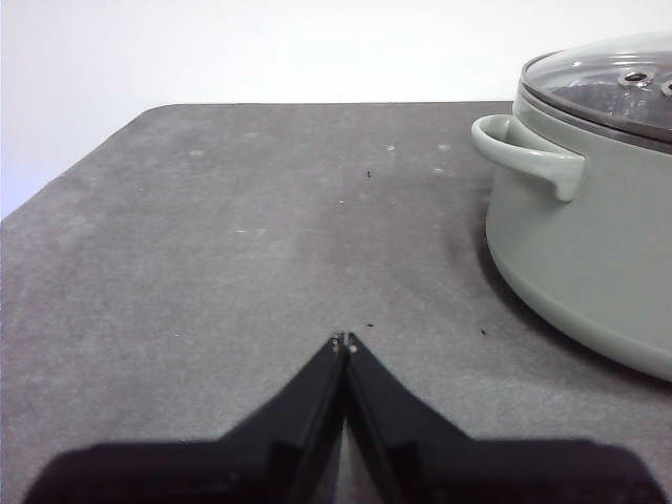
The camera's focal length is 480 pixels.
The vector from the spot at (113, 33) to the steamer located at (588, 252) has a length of 0.730 meters.
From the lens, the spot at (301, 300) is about 0.336 meters away.
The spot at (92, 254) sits 0.393 meters from the camera.
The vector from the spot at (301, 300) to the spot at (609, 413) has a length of 0.196 meters.
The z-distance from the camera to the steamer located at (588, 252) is 0.244 meters.
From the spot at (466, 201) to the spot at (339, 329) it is 0.216 meters.
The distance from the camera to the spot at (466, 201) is 0.459 meters.
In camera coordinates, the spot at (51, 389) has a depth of 0.274 meters.
